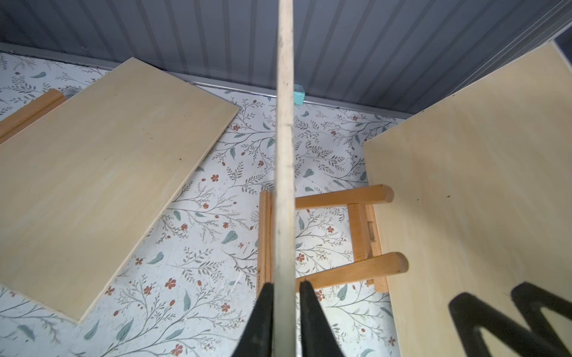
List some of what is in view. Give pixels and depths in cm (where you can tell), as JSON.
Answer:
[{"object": "upright plywood board", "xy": [206, 122], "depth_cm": 45.0}, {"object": "table cover", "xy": [216, 247], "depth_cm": 39.0}, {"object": "little box", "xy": [298, 95]}]

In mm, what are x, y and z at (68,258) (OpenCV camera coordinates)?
(-326, 113, 301)

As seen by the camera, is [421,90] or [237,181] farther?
[421,90]

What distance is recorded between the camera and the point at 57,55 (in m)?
0.465

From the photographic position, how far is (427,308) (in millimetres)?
316

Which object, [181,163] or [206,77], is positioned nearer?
[181,163]

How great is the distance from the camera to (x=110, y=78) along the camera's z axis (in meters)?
0.448

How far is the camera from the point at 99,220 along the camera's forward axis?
32.9 centimetres

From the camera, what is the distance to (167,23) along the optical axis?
42.6cm

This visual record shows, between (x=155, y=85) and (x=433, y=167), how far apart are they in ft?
1.953

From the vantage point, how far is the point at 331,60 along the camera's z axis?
1.624 ft

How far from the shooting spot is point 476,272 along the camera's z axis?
0.280 m

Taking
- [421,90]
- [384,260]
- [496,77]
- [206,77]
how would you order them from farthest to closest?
[421,90]
[206,77]
[496,77]
[384,260]

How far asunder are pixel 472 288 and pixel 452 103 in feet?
0.892

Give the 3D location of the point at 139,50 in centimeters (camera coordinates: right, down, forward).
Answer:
(-34.9, -28.6, 47.8)

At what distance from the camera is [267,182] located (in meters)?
0.458

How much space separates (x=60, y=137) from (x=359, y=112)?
2.230 feet

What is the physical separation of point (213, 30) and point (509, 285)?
0.642 m
